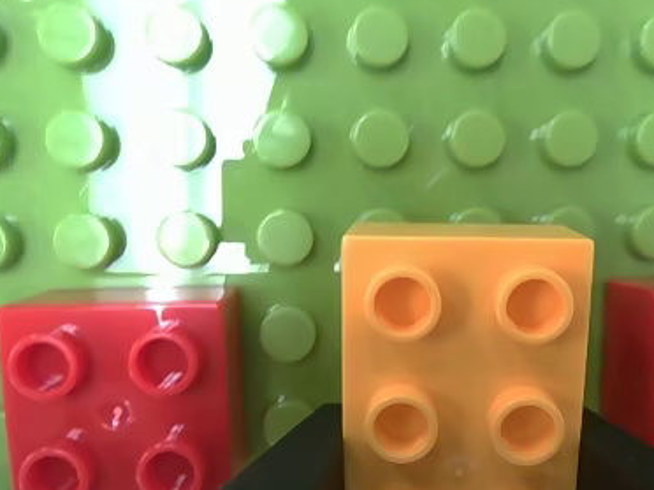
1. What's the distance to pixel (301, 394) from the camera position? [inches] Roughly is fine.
Roughly 5in from the viewpoint.
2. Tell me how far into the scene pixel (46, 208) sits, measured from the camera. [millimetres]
Maybe 121mm.
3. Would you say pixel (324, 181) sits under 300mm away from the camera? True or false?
True
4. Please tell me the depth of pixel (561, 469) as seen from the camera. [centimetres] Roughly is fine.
Roughly 9cm.
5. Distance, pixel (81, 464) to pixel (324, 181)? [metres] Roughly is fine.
Straight line: 0.06m.
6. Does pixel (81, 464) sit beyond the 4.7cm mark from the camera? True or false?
True
